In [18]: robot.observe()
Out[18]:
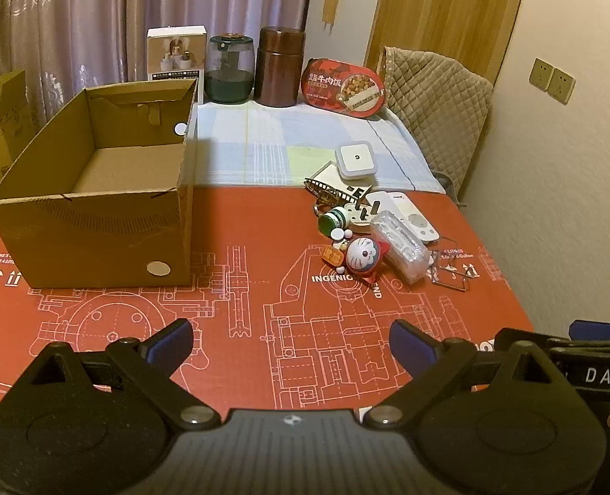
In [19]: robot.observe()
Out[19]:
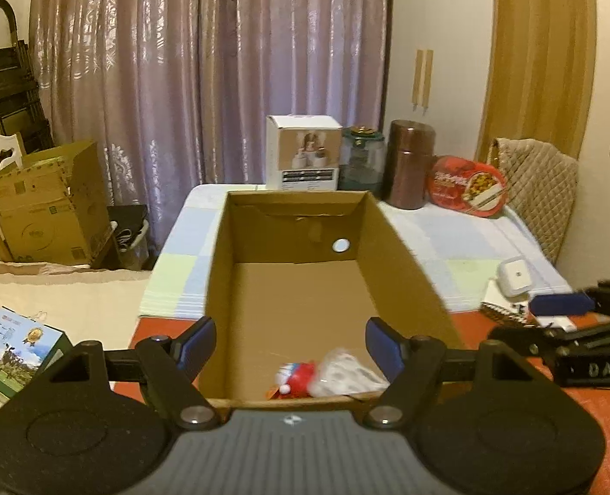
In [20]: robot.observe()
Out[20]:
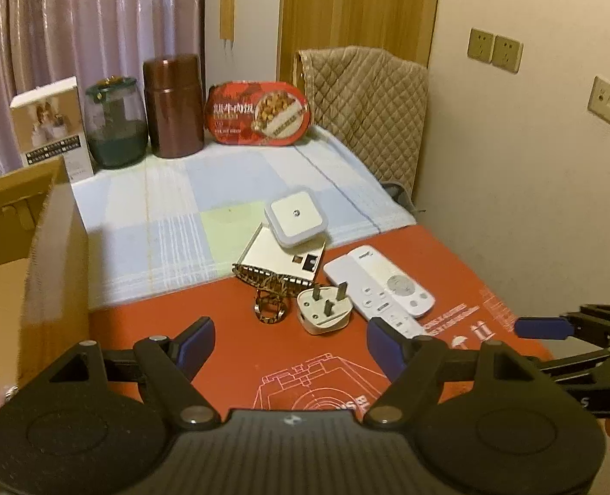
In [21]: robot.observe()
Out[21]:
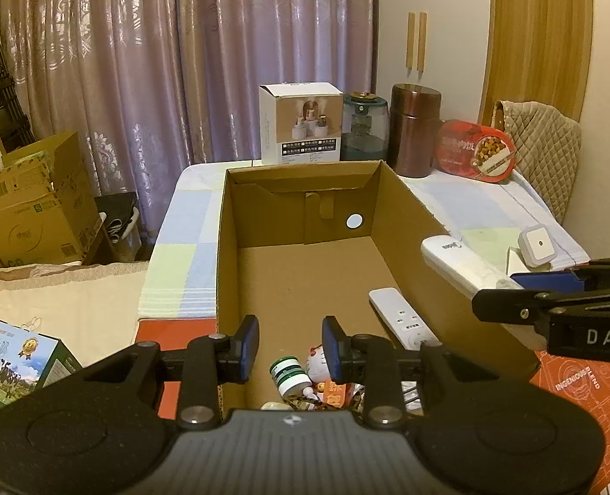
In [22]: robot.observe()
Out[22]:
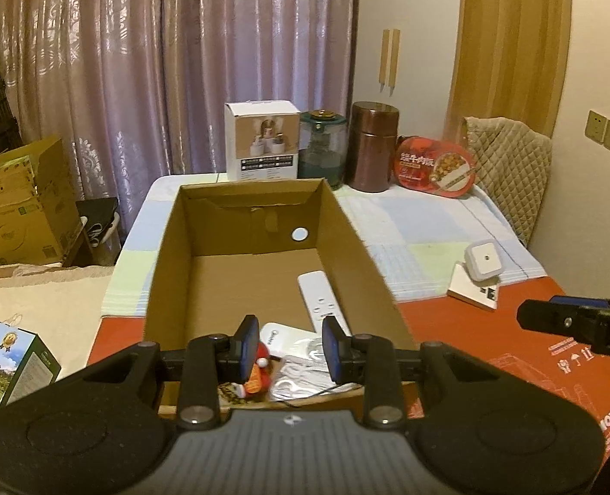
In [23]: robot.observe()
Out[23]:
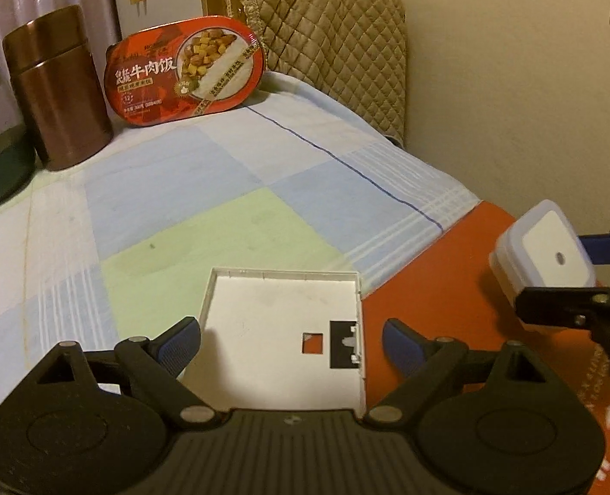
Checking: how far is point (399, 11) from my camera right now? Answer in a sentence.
In this image, the depth of point (399, 11) is roughly 0.545 meters.
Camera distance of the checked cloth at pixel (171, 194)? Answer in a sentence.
The scene depth at the checked cloth at pixel (171, 194) is 0.256 meters.
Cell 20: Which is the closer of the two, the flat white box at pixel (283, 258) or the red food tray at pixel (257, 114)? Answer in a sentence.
Between the flat white box at pixel (283, 258) and the red food tray at pixel (257, 114), the lens is nearest to the flat white box.
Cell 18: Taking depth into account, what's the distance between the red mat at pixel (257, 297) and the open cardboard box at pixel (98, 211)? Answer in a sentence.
The 3D distance between the red mat at pixel (257, 297) and the open cardboard box at pixel (98, 211) comes to 0.187 meters.
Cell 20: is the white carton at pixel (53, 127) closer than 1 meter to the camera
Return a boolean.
True
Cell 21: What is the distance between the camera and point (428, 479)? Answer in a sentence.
Seen from the camera, point (428, 479) lies at a depth of 0.042 meters.
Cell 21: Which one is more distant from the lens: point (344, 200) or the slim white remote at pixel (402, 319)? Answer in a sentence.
In terms of distance to the camera, between point (344, 200) and the slim white remote at pixel (402, 319) the larger belongs to point (344, 200).
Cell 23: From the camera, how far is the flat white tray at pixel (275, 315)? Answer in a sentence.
The flat white tray at pixel (275, 315) appears at a camera distance of 0.176 meters.
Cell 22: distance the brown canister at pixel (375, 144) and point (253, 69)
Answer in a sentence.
The Euclidean distance from the brown canister at pixel (375, 144) to point (253, 69) measures 0.944 meters.
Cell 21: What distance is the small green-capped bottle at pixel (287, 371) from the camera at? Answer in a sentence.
From the lens, the small green-capped bottle at pixel (287, 371) is about 0.282 meters away.
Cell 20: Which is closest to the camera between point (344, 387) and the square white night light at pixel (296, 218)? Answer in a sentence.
For point (344, 387) versus the square white night light at pixel (296, 218), closer to the camera is point (344, 387).
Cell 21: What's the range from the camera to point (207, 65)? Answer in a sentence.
Relative to the camera, point (207, 65) sits at a depth of 1.199 meters.
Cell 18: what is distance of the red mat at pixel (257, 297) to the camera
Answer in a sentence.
The z-distance from the camera to the red mat at pixel (257, 297) is 0.344 meters.
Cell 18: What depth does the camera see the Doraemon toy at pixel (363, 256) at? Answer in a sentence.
The camera sees the Doraemon toy at pixel (363, 256) at a depth of 0.358 meters.
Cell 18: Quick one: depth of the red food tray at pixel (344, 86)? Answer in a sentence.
The camera is separated from the red food tray at pixel (344, 86) by 0.715 meters.
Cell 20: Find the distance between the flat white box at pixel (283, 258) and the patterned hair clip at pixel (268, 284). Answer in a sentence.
The flat white box at pixel (283, 258) and the patterned hair clip at pixel (268, 284) are 0.062 meters apart.
